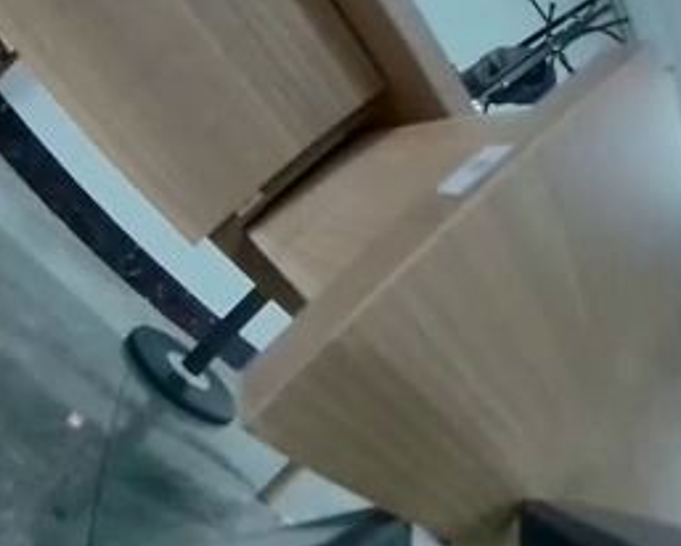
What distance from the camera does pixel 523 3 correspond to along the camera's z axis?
4.967 ft

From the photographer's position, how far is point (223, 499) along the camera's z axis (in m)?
0.597

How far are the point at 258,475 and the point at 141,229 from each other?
721 millimetres

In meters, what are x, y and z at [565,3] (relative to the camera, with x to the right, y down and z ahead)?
(1.018, -1.380, 1.577)

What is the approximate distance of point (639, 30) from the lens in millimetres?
1674

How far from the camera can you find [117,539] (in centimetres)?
38.4

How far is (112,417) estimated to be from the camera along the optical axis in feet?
1.844

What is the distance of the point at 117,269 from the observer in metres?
1.018

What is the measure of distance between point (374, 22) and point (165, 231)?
1.077 meters

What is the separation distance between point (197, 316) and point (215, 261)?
16.6 centimetres

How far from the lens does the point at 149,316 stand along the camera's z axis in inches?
39.12

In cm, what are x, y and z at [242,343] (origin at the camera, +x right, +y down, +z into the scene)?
(-30.6, 21.2, 125.6)

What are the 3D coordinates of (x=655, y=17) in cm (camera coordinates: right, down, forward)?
(159.5, -147.5, 154.0)

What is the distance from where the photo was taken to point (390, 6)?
150mm

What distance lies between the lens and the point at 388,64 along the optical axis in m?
0.175

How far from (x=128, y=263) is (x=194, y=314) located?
231 millimetres

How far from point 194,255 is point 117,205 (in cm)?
24.4
